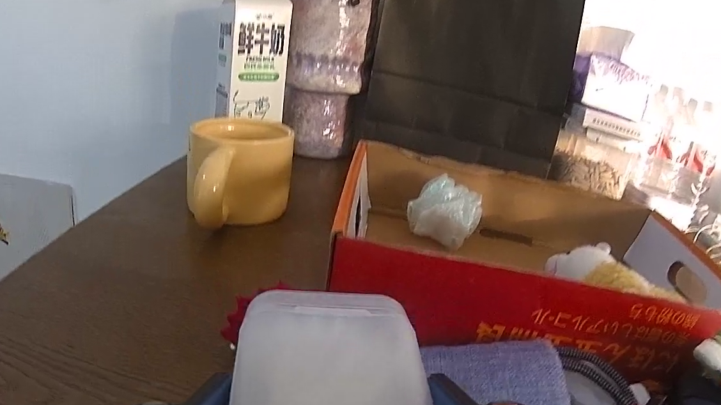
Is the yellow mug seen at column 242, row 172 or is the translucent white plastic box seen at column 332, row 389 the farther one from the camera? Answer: Farther: the yellow mug
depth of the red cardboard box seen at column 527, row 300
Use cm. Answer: It's 25.1cm away.
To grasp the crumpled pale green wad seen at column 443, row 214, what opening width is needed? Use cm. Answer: About 6.0cm across.
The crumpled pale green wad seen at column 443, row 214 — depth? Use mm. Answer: That's 403mm.
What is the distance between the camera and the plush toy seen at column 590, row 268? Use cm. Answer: Roughly 32.1cm from the viewpoint.
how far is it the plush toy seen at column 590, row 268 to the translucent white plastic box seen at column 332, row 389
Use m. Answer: Somewhere around 0.283m.
